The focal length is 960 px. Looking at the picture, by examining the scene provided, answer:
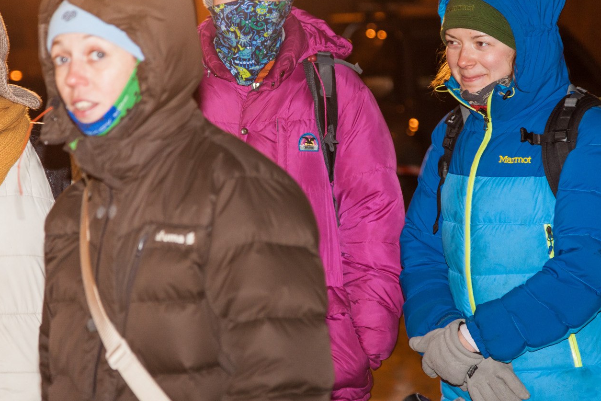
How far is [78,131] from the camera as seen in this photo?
228 centimetres

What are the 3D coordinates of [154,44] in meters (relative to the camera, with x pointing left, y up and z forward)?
(0.32, 0.35, 2.12)

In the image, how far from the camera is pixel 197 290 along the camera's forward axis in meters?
2.06

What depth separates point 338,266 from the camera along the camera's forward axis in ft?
11.0

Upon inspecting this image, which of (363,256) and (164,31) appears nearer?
(164,31)

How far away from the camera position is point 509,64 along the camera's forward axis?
3.18 m

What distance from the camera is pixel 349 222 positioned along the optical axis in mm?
3393

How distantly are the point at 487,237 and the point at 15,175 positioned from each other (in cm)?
156

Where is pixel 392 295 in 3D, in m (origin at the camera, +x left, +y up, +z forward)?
(-0.32, -0.33, 3.36)

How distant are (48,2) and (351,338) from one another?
1620 millimetres

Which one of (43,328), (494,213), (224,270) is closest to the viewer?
(224,270)

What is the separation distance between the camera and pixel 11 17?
38336 millimetres

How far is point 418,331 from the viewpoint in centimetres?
323

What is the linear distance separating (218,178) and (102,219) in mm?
328

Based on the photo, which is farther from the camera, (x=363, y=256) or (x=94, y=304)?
(x=363, y=256)

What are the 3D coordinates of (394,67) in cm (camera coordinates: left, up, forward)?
(-90, 127, 914)

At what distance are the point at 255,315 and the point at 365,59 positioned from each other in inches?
301

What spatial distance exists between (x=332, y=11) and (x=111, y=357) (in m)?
15.6

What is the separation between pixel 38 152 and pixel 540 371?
1.83 metres

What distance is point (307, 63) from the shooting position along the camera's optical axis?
3.51 metres

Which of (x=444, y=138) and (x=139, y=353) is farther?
(x=444, y=138)

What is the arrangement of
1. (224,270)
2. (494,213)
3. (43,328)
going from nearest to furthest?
(224,270)
(43,328)
(494,213)

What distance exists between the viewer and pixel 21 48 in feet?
111
